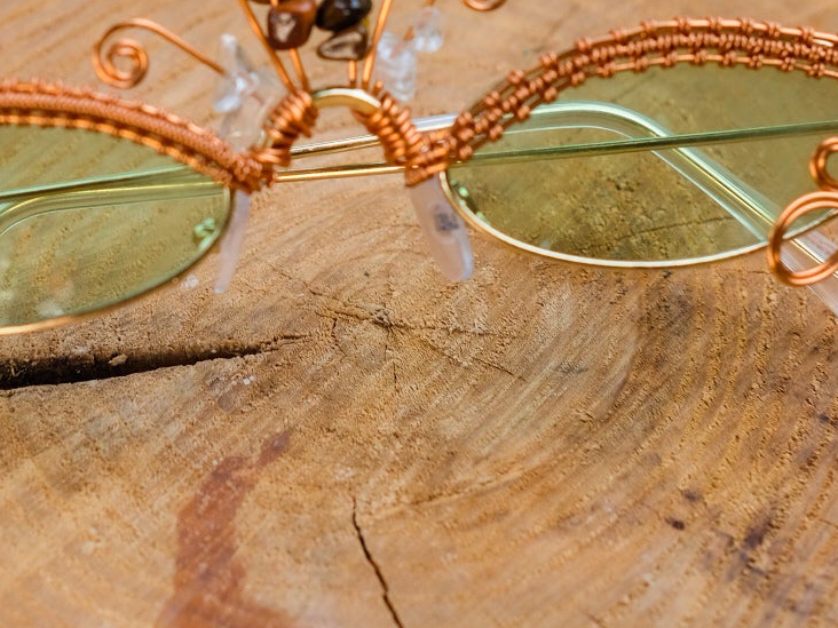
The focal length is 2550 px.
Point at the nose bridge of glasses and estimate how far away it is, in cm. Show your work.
Position in the image: (350, 143)
Endpoints: (276, 175), (450, 116)
Apparent size = sqrt((450 - 276)**2 + (175 - 116)**2) = 184 px
Actual size ~ 2.2 cm
Depth = focal length * actual size / apparent size = 2550 * 2.2 / 184 = 30.5 cm
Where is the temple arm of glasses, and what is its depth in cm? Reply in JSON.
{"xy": [746, 207], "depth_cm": 30.4}
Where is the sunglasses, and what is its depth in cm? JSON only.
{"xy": [182, 181], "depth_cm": 30.0}
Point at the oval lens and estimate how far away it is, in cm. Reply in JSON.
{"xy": [9, 225], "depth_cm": 30.1}
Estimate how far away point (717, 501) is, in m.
0.28
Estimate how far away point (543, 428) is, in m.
0.28
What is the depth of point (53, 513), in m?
0.28
